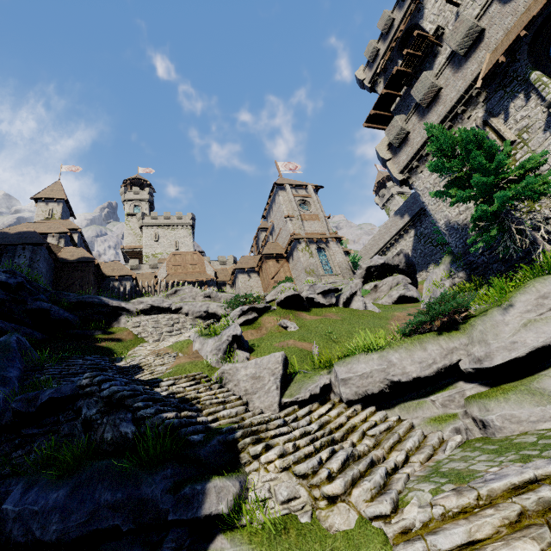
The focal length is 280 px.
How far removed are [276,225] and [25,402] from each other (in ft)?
107

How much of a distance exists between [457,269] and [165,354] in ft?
56.4

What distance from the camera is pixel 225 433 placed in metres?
5.95

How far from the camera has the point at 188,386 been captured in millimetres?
9227

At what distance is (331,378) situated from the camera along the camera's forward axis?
28.5ft

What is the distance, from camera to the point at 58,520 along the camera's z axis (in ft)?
15.6

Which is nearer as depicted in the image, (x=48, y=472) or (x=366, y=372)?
(x=48, y=472)

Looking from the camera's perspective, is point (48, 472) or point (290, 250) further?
point (290, 250)

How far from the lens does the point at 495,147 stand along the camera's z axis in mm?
11492

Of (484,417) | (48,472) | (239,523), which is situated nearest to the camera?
(239,523)

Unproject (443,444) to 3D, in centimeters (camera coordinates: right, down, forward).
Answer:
(381, 383, 623)

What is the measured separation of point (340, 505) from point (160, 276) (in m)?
31.0

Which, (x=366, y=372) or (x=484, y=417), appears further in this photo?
(x=366, y=372)

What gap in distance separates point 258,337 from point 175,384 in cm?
590

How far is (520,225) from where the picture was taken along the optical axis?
11.4m

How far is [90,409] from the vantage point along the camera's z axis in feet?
22.4

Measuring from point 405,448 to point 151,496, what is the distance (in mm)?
5068

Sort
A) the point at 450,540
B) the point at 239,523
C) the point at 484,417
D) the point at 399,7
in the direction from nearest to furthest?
the point at 450,540
the point at 239,523
the point at 484,417
the point at 399,7

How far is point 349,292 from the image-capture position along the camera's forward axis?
19.9 metres

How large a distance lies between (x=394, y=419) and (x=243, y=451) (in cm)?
400

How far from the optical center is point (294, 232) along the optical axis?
3253cm

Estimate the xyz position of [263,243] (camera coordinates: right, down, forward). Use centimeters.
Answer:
(-187, -485, 4138)

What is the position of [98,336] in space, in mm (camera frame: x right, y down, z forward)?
(-11660, 4000, 18156)
